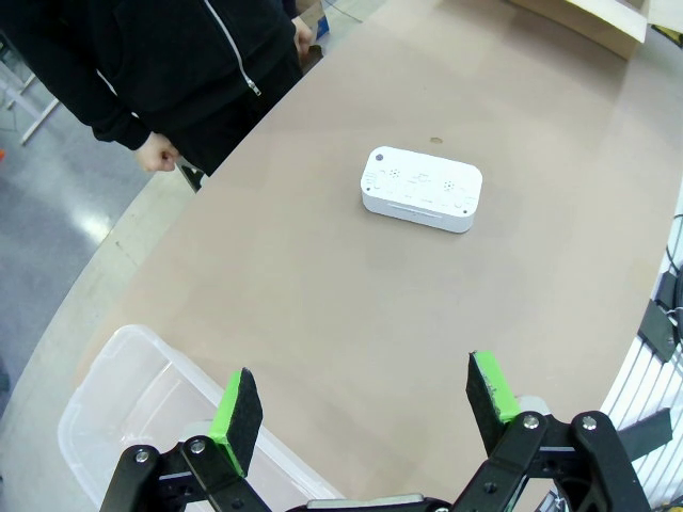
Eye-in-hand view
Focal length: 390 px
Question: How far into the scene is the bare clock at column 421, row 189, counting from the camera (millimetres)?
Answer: 423

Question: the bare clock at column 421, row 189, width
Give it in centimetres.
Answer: 8.2

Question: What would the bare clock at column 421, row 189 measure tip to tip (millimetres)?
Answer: 138

